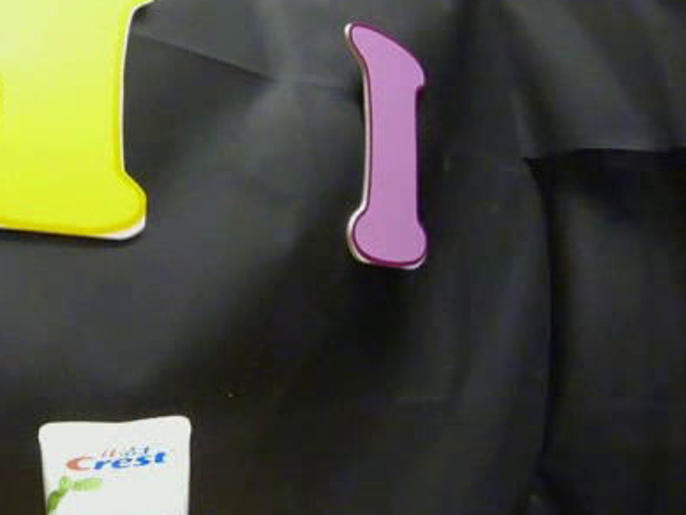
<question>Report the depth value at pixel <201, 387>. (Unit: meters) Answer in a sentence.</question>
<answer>Pixel <201, 387> is at a depth of 0.421 meters.</answer>
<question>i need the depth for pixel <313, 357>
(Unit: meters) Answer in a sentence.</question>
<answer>The distance between the lens and pixel <313, 357> is 0.509 meters.</answer>
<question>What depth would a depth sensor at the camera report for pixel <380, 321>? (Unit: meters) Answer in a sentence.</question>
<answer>The camera sees pixel <380, 321> at a depth of 0.583 meters.</answer>
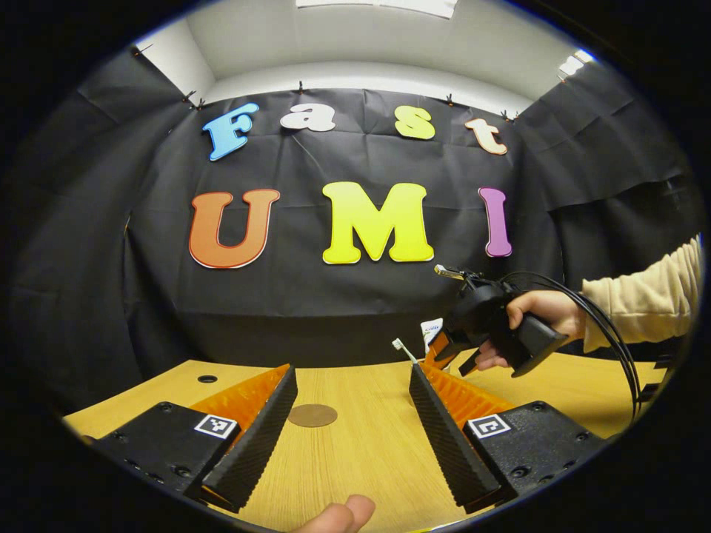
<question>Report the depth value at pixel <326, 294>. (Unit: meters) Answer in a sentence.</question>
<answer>Pixel <326, 294> is at a depth of 0.646 meters.</answer>
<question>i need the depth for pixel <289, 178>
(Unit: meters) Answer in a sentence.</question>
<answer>The distance between the lens and pixel <289, 178> is 0.698 meters.</answer>
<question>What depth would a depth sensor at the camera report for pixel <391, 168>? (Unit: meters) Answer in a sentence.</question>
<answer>The camera sees pixel <391, 168> at a depth of 0.762 meters.</answer>
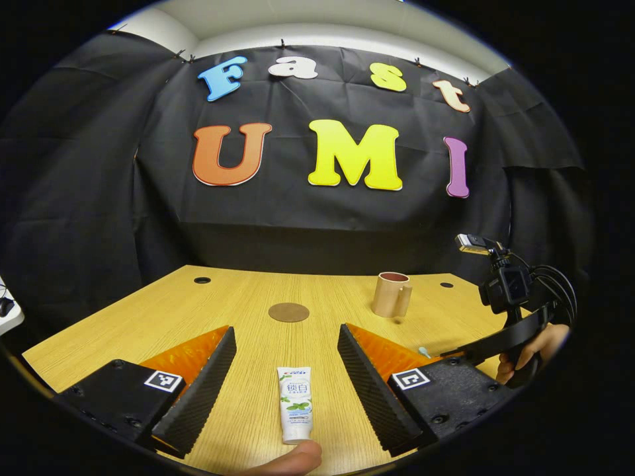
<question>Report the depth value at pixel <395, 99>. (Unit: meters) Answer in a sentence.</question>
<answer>Pixel <395, 99> is at a depth of 0.703 meters.</answer>
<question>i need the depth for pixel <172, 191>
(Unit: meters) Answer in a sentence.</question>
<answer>The distance between the lens and pixel <172, 191> is 0.606 meters.</answer>
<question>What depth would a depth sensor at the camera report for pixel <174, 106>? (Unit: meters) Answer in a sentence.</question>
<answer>The camera sees pixel <174, 106> at a depth of 0.568 meters.</answer>
